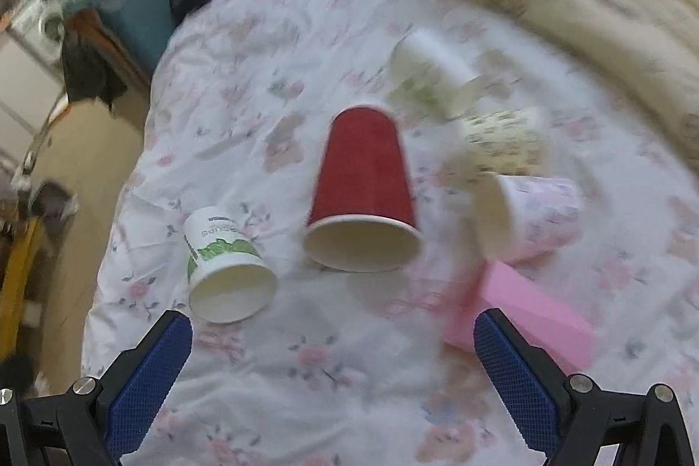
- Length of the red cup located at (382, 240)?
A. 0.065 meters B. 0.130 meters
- B. 0.130 meters
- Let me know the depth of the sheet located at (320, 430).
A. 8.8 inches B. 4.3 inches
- A. 8.8 inches
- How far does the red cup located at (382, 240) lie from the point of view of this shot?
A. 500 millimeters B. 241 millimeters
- B. 241 millimeters
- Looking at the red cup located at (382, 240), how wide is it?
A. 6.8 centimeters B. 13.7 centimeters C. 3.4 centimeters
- A. 6.8 centimeters
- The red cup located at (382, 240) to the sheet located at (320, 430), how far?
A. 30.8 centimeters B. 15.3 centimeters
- B. 15.3 centimeters
